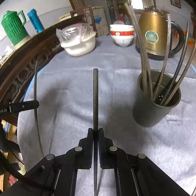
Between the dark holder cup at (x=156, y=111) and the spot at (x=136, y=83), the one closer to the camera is the dark holder cup at (x=156, y=111).
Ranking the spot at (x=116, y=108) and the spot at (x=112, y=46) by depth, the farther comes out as the spot at (x=112, y=46).
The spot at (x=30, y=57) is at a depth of fifteen inches.
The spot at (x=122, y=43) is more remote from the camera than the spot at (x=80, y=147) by twelve inches.
